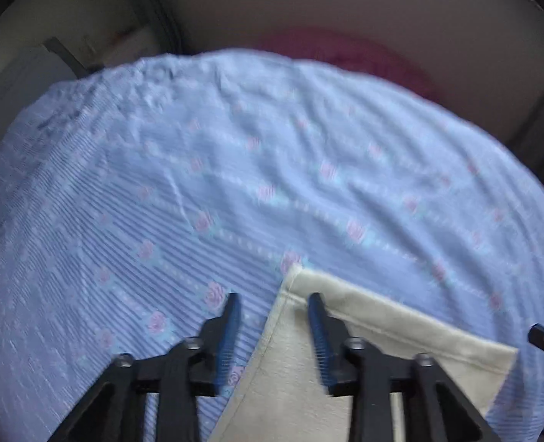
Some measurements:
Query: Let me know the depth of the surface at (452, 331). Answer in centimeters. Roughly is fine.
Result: around 13 centimeters
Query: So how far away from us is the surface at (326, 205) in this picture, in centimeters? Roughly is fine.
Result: around 20 centimeters
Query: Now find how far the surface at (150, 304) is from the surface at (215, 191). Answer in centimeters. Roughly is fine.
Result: around 12 centimeters
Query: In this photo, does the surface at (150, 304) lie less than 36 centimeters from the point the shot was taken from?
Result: yes
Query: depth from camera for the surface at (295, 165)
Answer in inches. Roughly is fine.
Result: around 9 inches
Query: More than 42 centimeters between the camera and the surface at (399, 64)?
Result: yes
